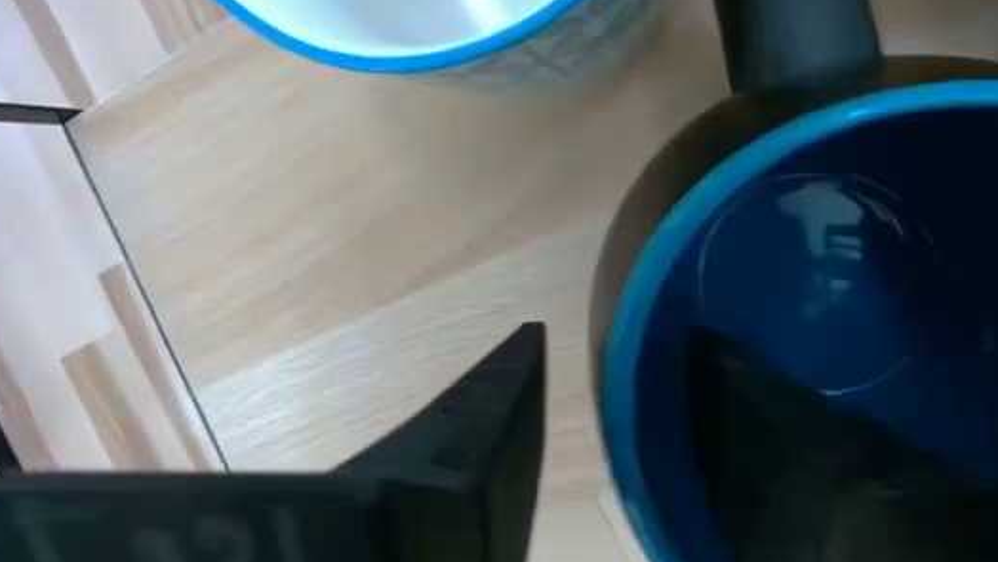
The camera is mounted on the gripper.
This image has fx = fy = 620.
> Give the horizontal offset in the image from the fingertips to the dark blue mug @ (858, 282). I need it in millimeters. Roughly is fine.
56 mm right.
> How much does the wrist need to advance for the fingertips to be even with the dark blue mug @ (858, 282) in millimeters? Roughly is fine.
33 mm.
